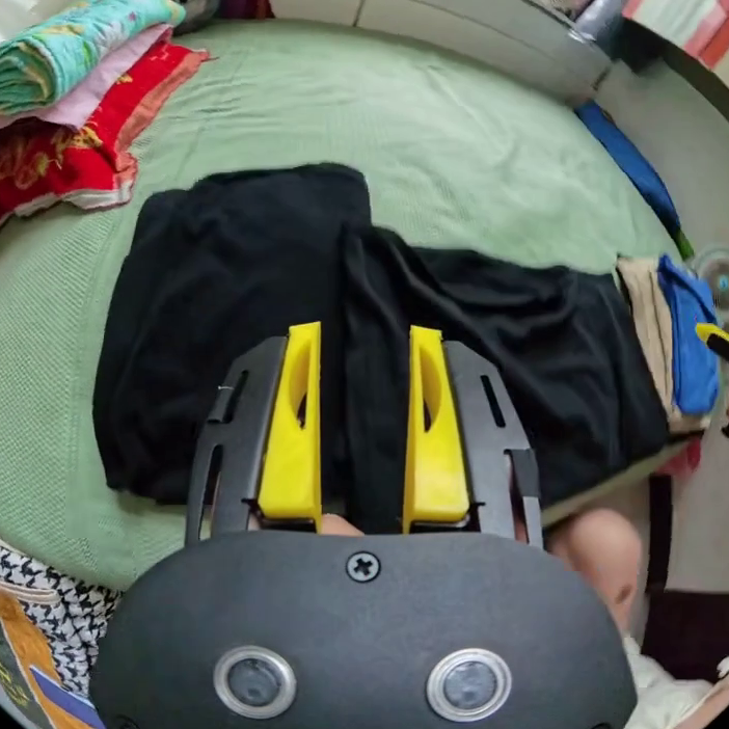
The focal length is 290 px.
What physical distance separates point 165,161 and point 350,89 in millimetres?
504

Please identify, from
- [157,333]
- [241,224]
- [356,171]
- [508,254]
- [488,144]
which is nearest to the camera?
[157,333]

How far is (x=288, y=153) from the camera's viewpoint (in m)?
0.44

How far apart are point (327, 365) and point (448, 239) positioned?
305 millimetres

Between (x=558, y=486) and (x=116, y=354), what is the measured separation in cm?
61.7

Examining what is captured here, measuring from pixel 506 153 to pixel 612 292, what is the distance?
459 millimetres

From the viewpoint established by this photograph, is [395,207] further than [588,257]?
No

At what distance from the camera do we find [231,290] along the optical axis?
0.991 ft

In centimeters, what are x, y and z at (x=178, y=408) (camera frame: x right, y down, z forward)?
(-19.0, 4.7, 26.3)

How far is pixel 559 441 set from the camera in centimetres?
39.1

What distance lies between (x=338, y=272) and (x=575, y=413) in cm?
43.5

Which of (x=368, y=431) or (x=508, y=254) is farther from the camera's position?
(x=508, y=254)

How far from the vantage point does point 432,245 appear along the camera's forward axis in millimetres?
433

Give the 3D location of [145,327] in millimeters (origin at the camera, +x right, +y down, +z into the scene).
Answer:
(-232, -36, 259)

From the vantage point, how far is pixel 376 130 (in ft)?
1.66

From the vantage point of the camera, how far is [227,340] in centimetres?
29.1

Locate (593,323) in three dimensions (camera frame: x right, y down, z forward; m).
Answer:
(0.465, -0.077, 0.482)

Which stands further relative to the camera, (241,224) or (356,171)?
(356,171)

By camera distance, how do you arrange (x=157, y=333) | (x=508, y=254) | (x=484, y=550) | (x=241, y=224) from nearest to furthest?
(x=484, y=550), (x=157, y=333), (x=241, y=224), (x=508, y=254)

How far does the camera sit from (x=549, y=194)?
0.59 meters

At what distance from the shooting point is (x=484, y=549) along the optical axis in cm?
5.0

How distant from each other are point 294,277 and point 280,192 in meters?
0.15

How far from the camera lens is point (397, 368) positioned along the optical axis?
338 mm
